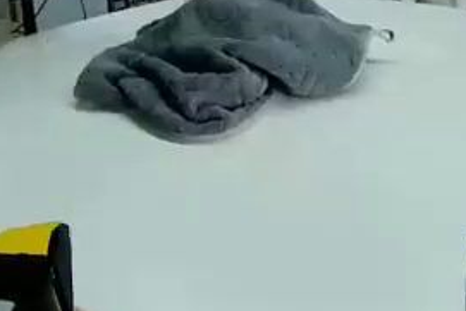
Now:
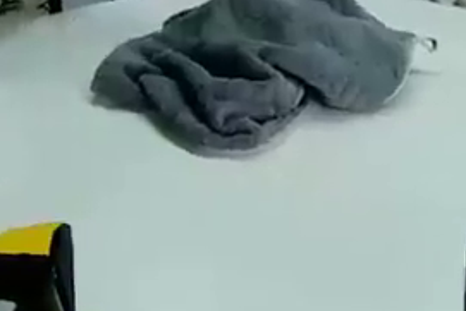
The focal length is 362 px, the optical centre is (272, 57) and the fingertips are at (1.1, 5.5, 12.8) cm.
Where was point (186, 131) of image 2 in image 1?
[163, 121]
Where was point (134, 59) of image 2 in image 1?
[113, 65]
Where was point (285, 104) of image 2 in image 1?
[250, 93]
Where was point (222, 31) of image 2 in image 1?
[190, 34]
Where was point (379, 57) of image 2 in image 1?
[335, 48]
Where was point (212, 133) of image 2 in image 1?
[186, 121]
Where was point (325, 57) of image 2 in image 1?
[284, 49]
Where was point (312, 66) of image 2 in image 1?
[272, 57]
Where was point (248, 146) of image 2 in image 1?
[218, 131]
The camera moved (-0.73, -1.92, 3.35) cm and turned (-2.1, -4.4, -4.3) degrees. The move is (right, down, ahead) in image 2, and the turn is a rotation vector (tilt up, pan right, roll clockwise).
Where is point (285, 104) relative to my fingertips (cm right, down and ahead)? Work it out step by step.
Same point in image 1: (250, 93)
Lens distortion: small
With the camera's turn undone = (250, 93) rotated by (2.1, 4.4, 4.3) degrees = (276, 79)
Disparity in y = 79 - 104 = -25 px
Pixels from centre = 79 - 57 = 22 px
Depth = (focal length · move down - pixels from centre · move ahead) / disparity = (362 · (-1.92) - 22 · 3.35) / (-25) = (-695.04 - 73.7) / (-25) = -768.74 / (-25) = 30.7 cm
Right of the camera = (x - centre x) · depth / focal length = (285 - 272) · 30.7 / 362 = 1.1 cm
Down from the camera = (y - centre y) · depth / focal length = (104 - 57) · 30.7 / 362 = 4.0 cm
From the fingertips = (right, down, depth) - fingertips = (1.1, 4.0, 30.7) - (1.1, 5.5, 12.8) = (0.0, -1.5, 17.9) cm
Would closing now pinch that exact spot? no
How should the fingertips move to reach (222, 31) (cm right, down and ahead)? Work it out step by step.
Same point in image 1: (190, 34)
Lens distortion: small
With the camera's turn undone = (190, 34) rotated by (2.1, 4.4, 4.3) degrees = (221, 16)
Disparity in y = 16 - 31 = -15 px
Pixels from centre = 16 - 57 = -41 px
Depth = (focal length · move down - pixels from centre · move ahead) / disparity = (362 · (-1.92) - (-41) · 3.35) / (-15) = (-695.04 - (-137.35)) / (-15) = -557.69 / (-15) = 37.2 cm
Right of the camera = (x - centre x) · depth / focal length = (222 - 272) · 37.2 / 362 = -5.1 cm
Down from the camera = (y - centre y) · depth / focal length = (31 - 57) · 37.2 / 362 = -2.7 cm
From the fingertips = (right, down, depth) - fingertips = (-5.1, -2.7, 37.2) - (1.1, 5.5, 12.8) = (-6.2, -8.2, 24.4) cm
Would closing now pinch that exact spot? no
